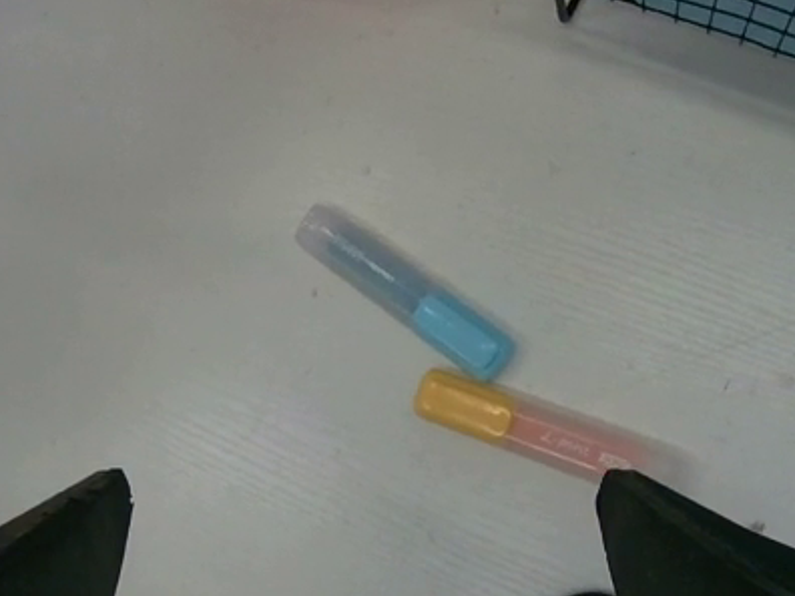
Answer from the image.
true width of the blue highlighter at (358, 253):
2.4 centimetres
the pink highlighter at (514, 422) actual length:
11.0 centimetres
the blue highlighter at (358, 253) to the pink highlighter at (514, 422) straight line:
11.0 centimetres
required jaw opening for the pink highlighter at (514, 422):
2.5 centimetres
